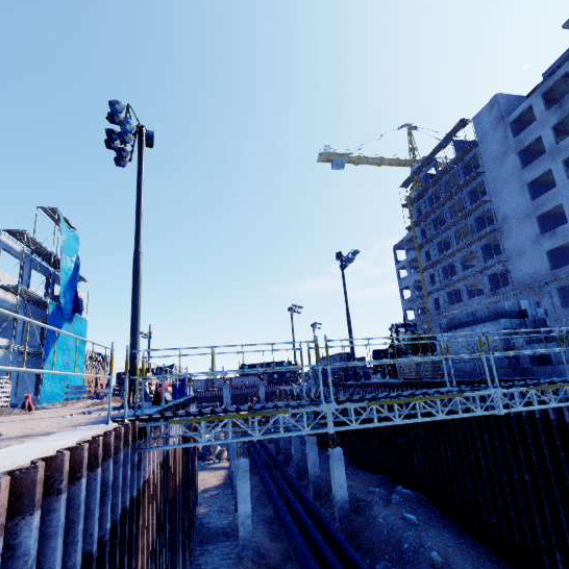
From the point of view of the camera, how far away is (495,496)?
41.3 ft

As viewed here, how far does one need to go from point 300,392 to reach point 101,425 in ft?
126

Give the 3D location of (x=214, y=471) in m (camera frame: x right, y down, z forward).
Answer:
(-6.66, 17.79, 30.79)

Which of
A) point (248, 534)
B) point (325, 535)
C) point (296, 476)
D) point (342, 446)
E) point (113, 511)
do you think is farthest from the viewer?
point (342, 446)

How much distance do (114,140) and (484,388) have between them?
1618 cm

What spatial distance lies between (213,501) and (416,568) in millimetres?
14505

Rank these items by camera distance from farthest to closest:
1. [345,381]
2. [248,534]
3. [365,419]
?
1. [345,381]
2. [365,419]
3. [248,534]

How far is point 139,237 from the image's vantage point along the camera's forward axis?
511 inches

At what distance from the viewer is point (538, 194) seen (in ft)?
125

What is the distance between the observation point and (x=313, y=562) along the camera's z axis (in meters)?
11.9

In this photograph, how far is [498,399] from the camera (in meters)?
7.45

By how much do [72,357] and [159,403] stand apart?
21.6m

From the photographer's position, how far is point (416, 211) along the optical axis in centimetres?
5793

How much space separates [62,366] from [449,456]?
29.0 metres

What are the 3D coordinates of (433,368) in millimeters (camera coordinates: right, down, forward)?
(7988, 4557, 17833)

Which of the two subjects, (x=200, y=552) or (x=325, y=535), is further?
(x=200, y=552)

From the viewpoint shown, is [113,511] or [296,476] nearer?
[113,511]

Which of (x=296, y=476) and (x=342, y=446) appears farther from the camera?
(x=342, y=446)

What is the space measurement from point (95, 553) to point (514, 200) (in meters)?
47.4

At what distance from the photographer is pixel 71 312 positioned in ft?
94.5

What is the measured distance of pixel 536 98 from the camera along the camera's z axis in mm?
36735

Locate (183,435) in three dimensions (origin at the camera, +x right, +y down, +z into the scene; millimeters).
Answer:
(-2272, 3419, 7373)

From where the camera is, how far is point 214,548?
1631 cm
